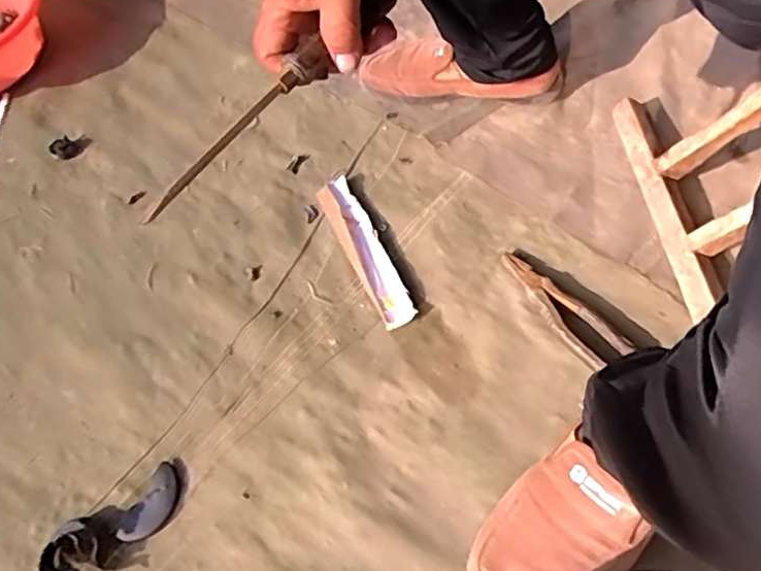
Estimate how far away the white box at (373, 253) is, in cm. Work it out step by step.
Endpoints: (329, 182), (405, 325)
Actual size ~ 17.9 cm
Apparent size = sqrt((405 - 329)**2 + (325 - 182)**2) = 162 px
Focal length ~ 640 px
Depth = focal length * actual size / apparent size = 640 * 17.9 / 162 = 70.7 cm
